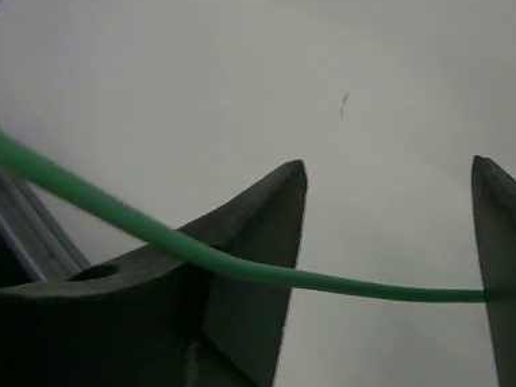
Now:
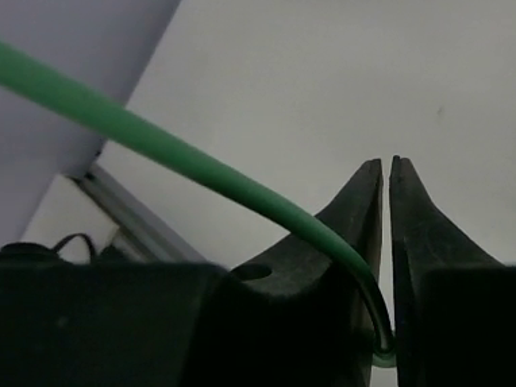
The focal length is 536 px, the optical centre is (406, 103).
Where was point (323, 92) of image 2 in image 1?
[204, 48]
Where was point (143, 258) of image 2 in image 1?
[6, 228]
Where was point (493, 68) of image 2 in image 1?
[414, 50]
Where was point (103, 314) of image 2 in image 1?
on the gripper
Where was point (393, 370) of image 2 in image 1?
on the gripper
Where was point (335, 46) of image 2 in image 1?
out of view
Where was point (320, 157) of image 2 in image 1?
[198, 137]
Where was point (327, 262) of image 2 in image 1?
on the gripper
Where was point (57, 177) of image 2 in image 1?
out of view
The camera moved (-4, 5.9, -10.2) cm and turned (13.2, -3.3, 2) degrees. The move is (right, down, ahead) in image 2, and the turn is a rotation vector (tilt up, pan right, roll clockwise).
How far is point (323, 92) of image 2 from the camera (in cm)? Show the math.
In image 1: (204, 48)
Lens distortion: small
With the camera's turn undone = (204, 48) rotated by (-13.2, 3.3, -2) degrees = (238, 178)
Disparity in y = 178 - 92 = 86 px
Pixels from centre = 178 - 103 = 75 px
Depth = (focal length * move down - pixels from centre * move ahead) / disparity = (536 * 5.9 - 75 * (-10.2)) / 86 = (3162.4 - (-765)) / 86 = 3927.4 / 86 = 45.7 cm
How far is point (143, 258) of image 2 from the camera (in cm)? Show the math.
In image 1: (6, 228)
Lens distortion: too large to triangulate
Depth ≈ 50.8 cm
